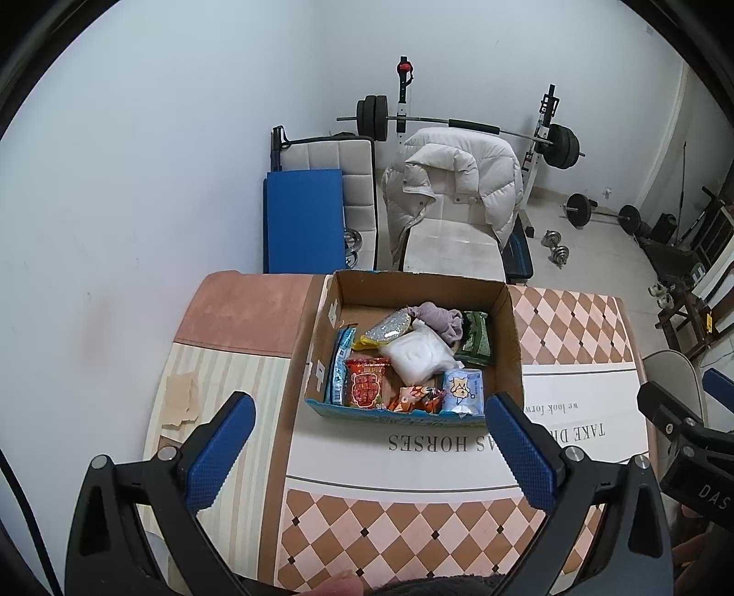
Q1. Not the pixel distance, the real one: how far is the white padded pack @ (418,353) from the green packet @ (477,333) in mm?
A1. about 122 millimetres

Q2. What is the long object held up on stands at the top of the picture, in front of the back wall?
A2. a barbell

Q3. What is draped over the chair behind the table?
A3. A white puffer jacket is draped over the chair.

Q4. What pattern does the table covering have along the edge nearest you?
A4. pink and brown diamonds

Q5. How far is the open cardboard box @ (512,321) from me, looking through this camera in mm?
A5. about 451 millimetres

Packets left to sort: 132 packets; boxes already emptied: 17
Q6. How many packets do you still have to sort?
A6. 132 packets

